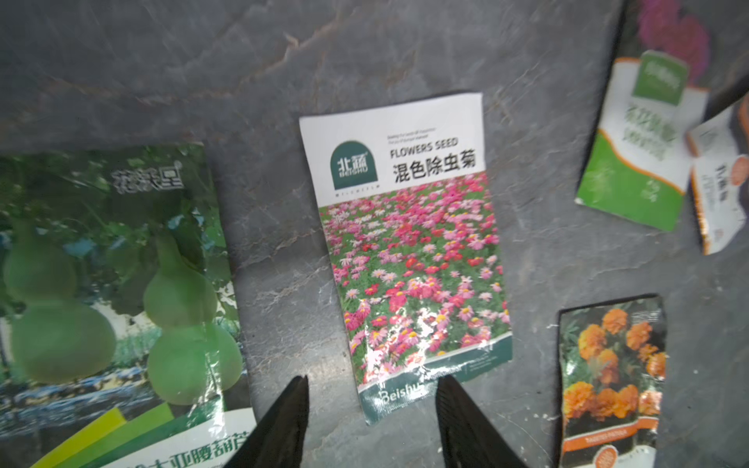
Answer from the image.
Suppose the gourd seed packet at (123, 384) were placed in the small marigold packet at (612, 335)'s spot. Would it appear larger in the camera image than it does now?
no
If the two objects were actually the same size, which would look bigger in the image, the small marigold packet at (612, 335) or the gourd seed packet at (123, 384)?
the gourd seed packet
If this photo were mirrored left-to-right, would the gourd seed packet at (123, 384) then appear to the left of the red-pink flower-field seed packet at (396, 160)?
no
For someone facing the lens head-on, which arm, left or right, could reach the gourd seed packet at (123, 384) without crossing their body?
right
If we keep only the pixel columns to the left of the red-pink flower-field seed packet at (396, 160)'s center, is the small marigold packet at (612, 335)'s center kept?
no
